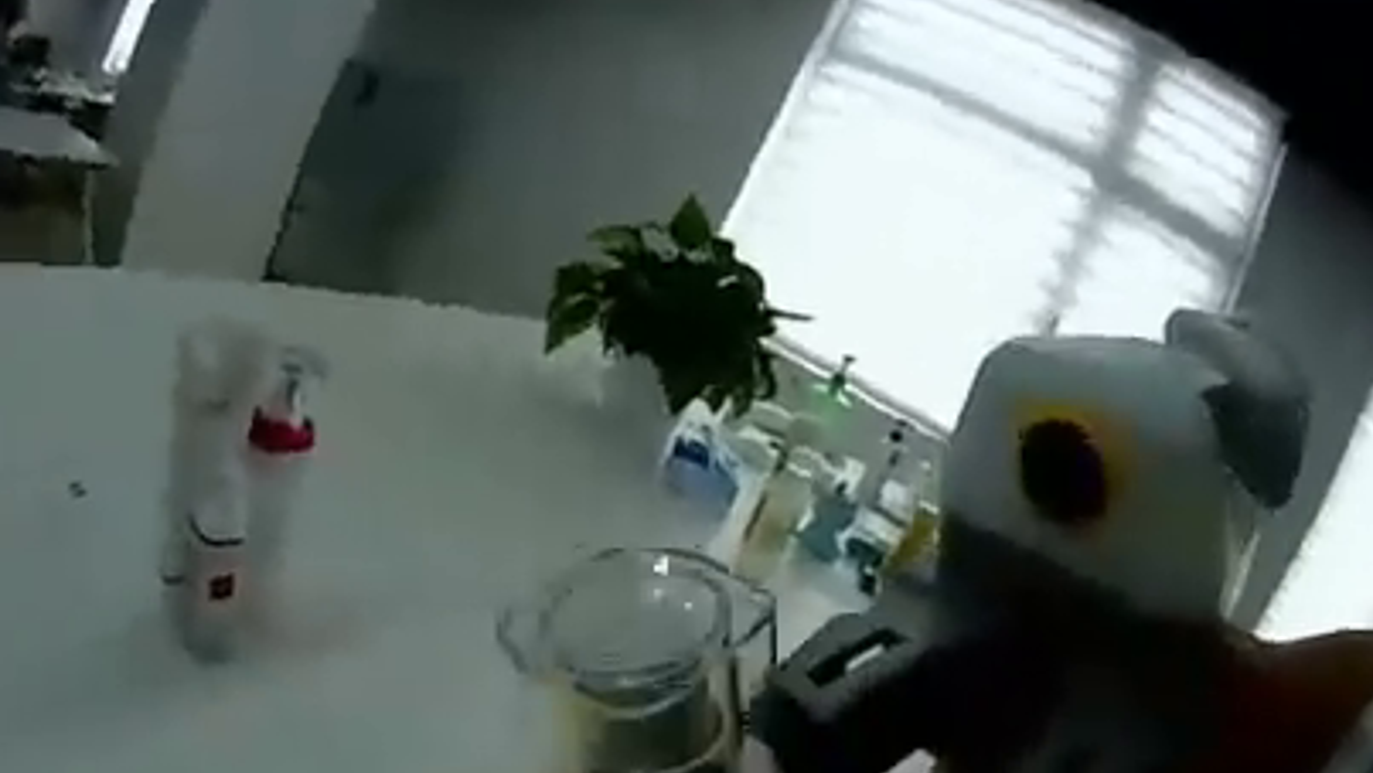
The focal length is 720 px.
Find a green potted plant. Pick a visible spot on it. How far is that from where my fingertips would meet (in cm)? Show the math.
Where the fingertips would meet: pixel (658, 761), depth ≈ 12.4 cm
Green potted plant: pixel (666, 294), depth ≈ 103.7 cm
Ahead = object depth - fingertip depth = 103.7 - 12.4 = 91.3 cm
Right of the fingertips ≈ -0.7 cm
Down from the fingertips ≈ -33.0 cm
Distance = sqrt(ahead^2 + right^2 + down^2) = sqrt(91.3^2 + (-0.7)^2 + (-33.0)^2) = 97.1 cm
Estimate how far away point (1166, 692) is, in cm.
12.7
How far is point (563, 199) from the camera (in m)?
2.691
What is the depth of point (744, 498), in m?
1.093
